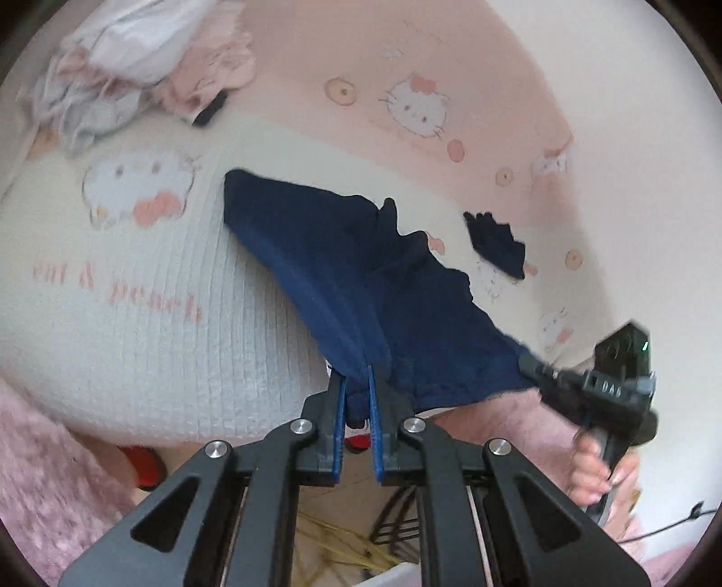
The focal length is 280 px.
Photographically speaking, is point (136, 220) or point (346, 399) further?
point (136, 220)

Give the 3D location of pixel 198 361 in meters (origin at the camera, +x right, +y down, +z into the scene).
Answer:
(-0.091, 0.035, 0.137)

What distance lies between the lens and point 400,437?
74 millimetres

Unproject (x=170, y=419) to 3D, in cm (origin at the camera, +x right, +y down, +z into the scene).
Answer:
(-10.4, 6.6, 11.8)

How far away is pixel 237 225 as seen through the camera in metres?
0.149

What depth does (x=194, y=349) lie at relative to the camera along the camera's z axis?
13.8cm

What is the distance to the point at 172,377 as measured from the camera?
12.6 cm

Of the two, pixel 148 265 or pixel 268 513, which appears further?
pixel 148 265

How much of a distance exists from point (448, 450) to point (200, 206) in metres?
0.192

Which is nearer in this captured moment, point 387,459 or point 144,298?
point 387,459

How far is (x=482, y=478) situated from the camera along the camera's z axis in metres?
0.062

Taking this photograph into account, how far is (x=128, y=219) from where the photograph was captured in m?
0.128

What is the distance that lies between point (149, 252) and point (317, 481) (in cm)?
15.8

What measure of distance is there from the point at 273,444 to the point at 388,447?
3.2 centimetres

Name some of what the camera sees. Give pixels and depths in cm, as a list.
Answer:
- blanket [135,316]: 12.2 cm

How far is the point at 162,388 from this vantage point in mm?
121

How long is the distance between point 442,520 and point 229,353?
141 millimetres

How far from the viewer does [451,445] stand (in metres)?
0.067
